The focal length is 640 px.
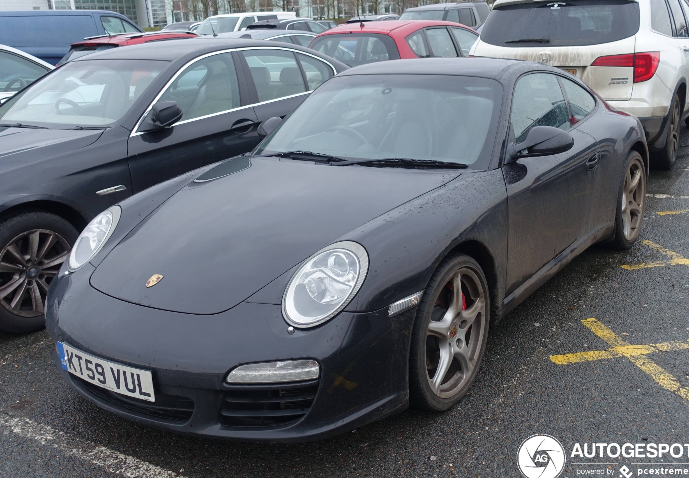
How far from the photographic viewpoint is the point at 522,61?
12.3 feet

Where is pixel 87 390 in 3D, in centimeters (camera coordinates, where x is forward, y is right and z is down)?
(252, -101, 60)

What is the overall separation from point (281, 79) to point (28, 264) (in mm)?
2709

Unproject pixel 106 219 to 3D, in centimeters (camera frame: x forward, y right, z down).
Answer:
(312, -116, -10)

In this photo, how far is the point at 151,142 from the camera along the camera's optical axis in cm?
433

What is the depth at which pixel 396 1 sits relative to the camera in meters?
48.3

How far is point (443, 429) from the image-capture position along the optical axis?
2645mm

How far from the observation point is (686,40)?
6743 millimetres

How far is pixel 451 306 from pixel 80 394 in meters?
1.54

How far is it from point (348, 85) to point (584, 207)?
5.12 feet

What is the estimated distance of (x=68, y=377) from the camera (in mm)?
2576

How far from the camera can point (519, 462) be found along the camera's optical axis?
2.44m

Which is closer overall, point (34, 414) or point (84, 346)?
point (84, 346)

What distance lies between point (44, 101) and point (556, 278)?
389 centimetres

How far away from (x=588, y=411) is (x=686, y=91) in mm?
5192

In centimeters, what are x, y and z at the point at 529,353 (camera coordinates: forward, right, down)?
(326, 94, 58)

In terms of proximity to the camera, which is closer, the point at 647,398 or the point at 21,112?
the point at 647,398

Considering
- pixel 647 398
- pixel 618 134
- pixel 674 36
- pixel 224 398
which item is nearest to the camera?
pixel 224 398

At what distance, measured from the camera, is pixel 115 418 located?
110 inches

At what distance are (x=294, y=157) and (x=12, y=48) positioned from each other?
5214mm

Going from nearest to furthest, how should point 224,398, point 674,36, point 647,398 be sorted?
point 224,398
point 647,398
point 674,36

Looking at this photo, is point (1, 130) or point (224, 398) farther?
point (1, 130)

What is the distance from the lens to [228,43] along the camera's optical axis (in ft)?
16.9
